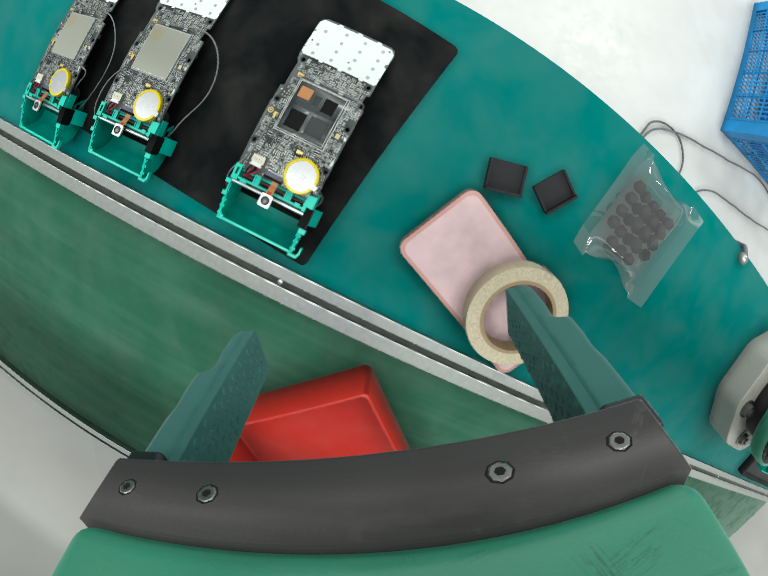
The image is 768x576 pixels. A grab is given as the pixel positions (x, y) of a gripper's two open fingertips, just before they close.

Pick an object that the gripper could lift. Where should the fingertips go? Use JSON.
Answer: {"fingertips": [[253, 112], [358, 156]]}

